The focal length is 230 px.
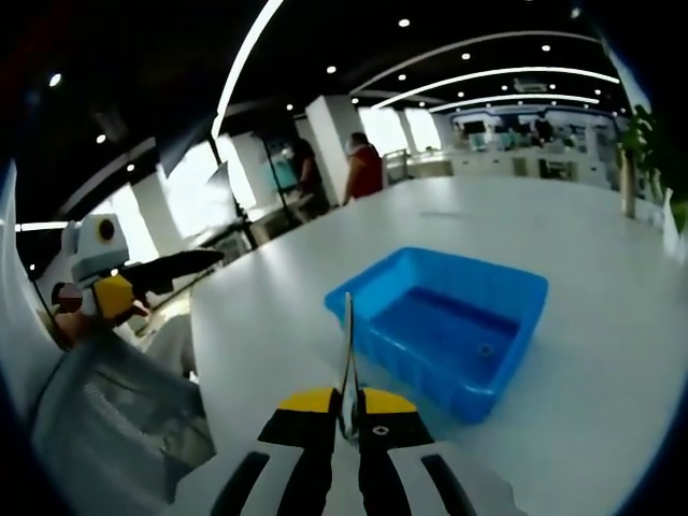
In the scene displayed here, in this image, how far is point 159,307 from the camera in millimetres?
3311

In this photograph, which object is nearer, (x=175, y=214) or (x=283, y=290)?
(x=283, y=290)

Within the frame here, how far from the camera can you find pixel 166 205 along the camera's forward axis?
9.956 ft

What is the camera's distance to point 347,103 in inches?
135.35

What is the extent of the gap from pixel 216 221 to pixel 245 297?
0.719 meters

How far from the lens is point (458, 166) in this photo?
224.6 centimetres

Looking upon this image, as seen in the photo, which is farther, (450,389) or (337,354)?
(337,354)

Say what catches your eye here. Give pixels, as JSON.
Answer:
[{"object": "tweezers", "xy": [348, 344]}]

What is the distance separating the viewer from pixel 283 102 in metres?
3.133

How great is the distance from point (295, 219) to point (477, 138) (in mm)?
4467

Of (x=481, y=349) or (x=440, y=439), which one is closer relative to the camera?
(x=440, y=439)

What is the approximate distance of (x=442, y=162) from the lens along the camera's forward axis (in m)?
2.651

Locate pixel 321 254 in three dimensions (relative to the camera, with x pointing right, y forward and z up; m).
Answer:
(-0.054, 0.491, 0.048)

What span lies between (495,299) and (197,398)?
0.344m

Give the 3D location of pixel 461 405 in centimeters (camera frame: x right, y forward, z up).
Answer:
(6.9, 10.9, -7.8)

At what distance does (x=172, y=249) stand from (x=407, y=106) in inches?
247.24

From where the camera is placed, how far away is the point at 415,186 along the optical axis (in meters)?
0.936

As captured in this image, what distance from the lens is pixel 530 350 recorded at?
0.138 meters
